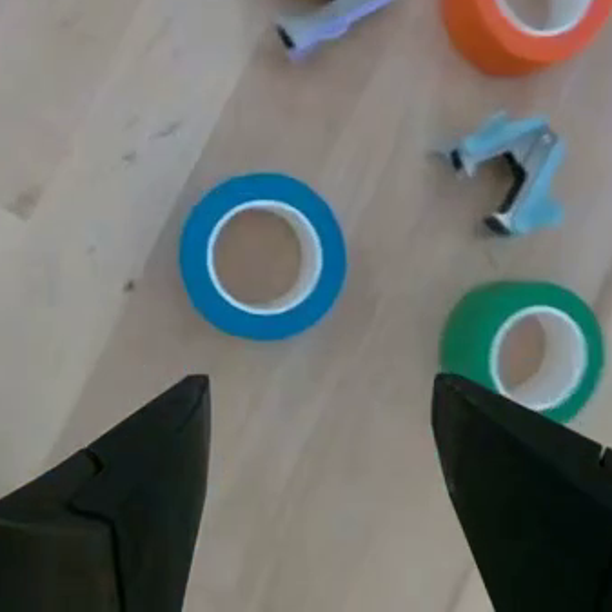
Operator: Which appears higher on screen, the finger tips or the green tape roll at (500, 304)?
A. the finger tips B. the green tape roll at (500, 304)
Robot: B. the green tape roll at (500, 304)
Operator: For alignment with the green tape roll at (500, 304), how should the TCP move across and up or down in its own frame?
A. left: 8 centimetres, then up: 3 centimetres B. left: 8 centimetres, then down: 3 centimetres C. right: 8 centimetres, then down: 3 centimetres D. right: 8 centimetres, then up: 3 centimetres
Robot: C. right: 8 centimetres, then down: 3 centimetres
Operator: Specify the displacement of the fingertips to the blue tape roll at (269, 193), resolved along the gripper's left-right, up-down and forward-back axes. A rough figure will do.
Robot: Left: 1 centimetre, then up: 2 centimetres, then forward: 12 centimetres
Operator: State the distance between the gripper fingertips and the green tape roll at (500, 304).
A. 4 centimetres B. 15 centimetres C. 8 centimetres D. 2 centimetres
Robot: B. 15 centimetres
